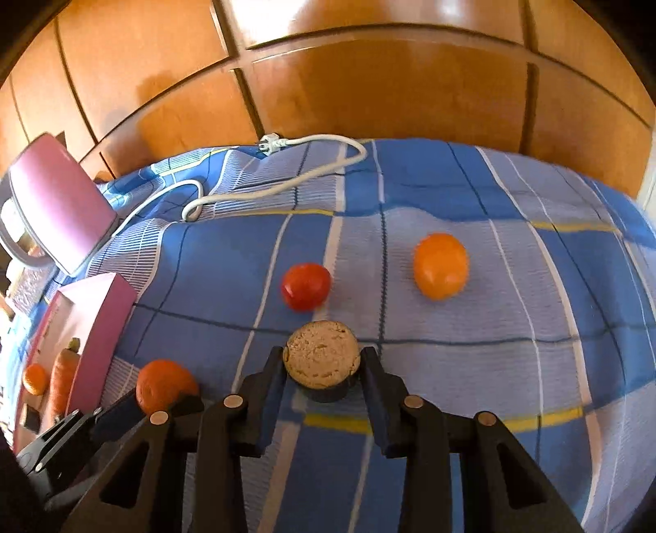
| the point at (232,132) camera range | 30.6 cm |
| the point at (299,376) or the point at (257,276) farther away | The point at (257,276) |
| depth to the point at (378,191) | 19.3 cm |
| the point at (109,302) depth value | 15.0 cm |
